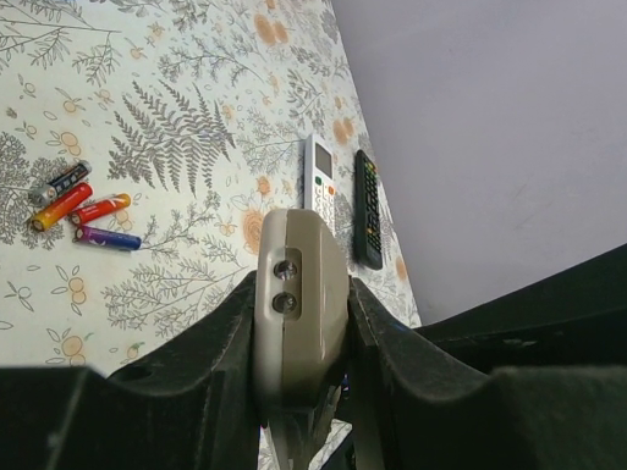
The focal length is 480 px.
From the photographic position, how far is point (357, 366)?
0.326ft

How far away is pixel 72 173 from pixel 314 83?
1.385 ft

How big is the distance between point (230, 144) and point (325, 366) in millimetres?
385

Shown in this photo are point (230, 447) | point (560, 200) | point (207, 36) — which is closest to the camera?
point (230, 447)

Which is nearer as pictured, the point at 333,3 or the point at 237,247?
the point at 237,247

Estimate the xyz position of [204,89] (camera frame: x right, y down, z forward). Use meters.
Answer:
(-0.101, -0.135, 0.443)

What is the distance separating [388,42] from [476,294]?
0.447 metres

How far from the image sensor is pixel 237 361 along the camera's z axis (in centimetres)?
8.4

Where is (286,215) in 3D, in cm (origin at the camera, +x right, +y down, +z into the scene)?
(-0.6, -0.5, 11.4)

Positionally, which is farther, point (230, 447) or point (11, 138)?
point (11, 138)

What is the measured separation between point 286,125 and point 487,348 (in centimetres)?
44.2

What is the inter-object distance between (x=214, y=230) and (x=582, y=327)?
312 millimetres

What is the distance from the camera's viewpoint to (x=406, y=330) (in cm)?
9.9

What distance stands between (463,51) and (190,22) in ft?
1.542

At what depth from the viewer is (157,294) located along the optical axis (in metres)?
0.342

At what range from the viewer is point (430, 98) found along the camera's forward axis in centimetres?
77.8

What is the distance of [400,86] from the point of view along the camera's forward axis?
2.617 feet

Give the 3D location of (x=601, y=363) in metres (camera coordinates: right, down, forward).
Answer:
(0.100, 0.045, 0.166)

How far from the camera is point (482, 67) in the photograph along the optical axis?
28.98 inches

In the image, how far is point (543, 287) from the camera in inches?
6.39

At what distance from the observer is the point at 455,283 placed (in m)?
0.804

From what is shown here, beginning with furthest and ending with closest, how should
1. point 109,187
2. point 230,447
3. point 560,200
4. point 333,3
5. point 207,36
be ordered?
point 333,3, point 560,200, point 207,36, point 109,187, point 230,447

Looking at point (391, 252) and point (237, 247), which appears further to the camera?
point (391, 252)
